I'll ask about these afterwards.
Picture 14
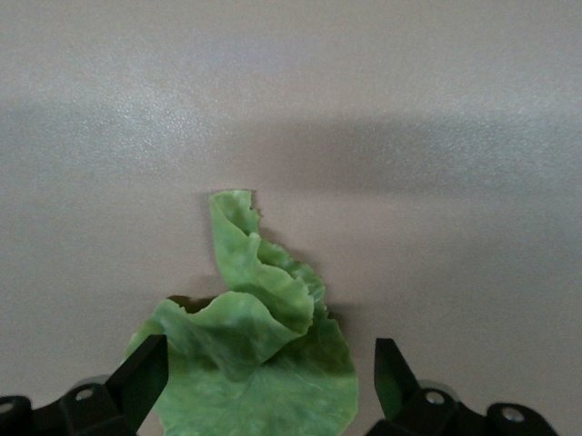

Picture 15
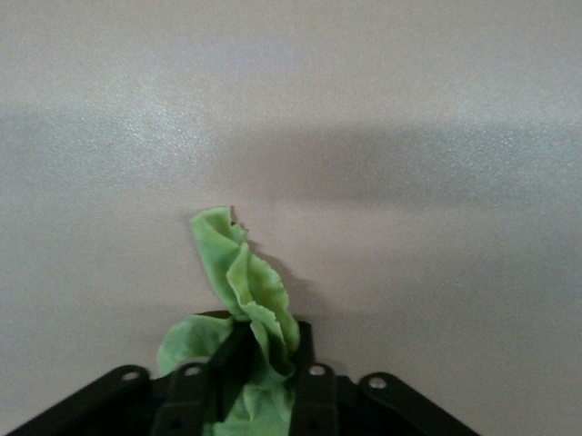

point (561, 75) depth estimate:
13 centimetres
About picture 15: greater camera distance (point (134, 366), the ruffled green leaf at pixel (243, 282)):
the ruffled green leaf at pixel (243, 282)
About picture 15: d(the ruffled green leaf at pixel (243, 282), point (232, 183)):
4 centimetres
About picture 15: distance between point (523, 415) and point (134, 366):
17 centimetres
